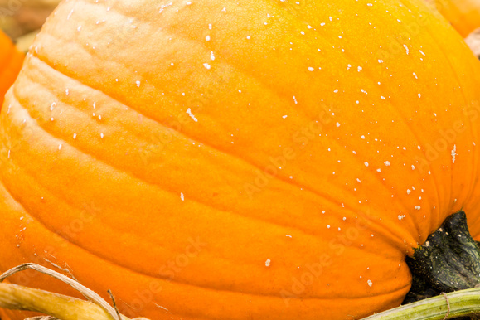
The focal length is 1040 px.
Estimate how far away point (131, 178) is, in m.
0.510
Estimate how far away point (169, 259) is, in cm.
50.6
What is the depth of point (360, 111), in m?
0.523
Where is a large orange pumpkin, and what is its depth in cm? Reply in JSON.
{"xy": [244, 144], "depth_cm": 50.8}
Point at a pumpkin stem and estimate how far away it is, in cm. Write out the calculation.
Pixel: (447, 261)
Opposite edges: (404, 303), (471, 235)
Apparent size = √((471 - 404)² + (303 - 235)²) = 95 px
Physical size ≈ 5.0 cm
Distance = focal length × physical size / apparent size = 1040 × 5.0 / 95 = 54.7 cm
